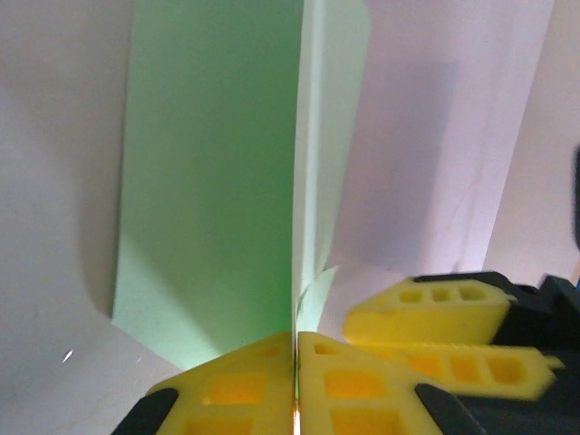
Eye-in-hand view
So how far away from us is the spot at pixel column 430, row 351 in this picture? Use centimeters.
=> Roughly 12 cm.
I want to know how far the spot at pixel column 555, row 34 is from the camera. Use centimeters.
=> Roughly 52 cm.
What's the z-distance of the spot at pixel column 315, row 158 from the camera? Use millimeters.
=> Roughly 136 mm.
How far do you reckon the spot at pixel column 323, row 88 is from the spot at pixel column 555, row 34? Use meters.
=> Roughly 0.59 m.
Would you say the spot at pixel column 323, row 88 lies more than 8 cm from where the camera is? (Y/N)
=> Y.
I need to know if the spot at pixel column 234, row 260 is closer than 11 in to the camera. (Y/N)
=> Y.
